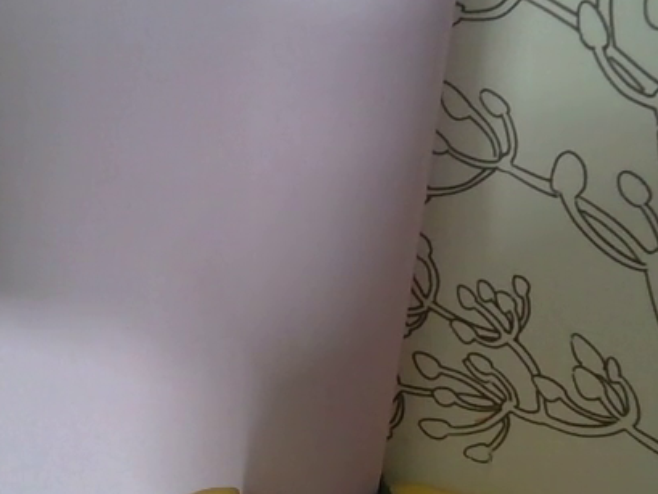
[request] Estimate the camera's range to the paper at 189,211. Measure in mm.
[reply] Its depth is about 99 millimetres.
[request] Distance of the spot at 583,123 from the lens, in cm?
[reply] Its depth is about 7.8 centimetres.
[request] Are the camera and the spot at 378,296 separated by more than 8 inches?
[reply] nope
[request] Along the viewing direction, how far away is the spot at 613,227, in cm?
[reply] About 7.8 centimetres.
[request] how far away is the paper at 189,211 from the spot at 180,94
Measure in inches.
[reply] Approximately 0.7 inches.
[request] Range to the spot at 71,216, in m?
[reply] Maybe 0.108 metres.
